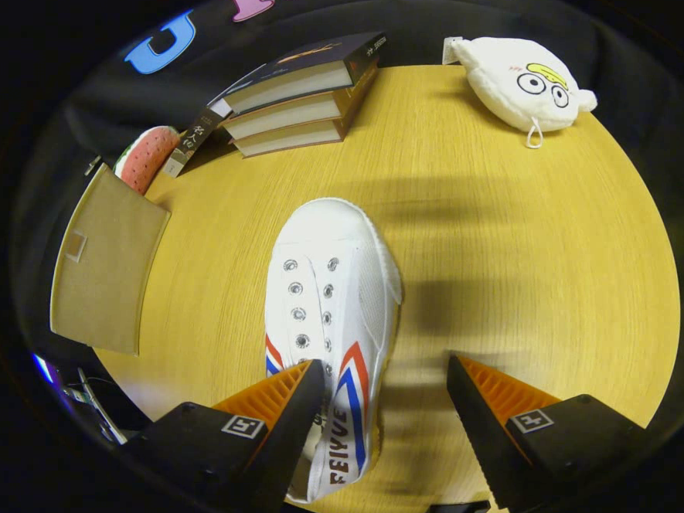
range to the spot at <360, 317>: 13.0 centimetres.
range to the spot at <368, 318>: 13.1 centimetres.
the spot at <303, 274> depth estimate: 15.2 centimetres.
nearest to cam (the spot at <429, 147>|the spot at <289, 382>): The spot at <289, 382>.
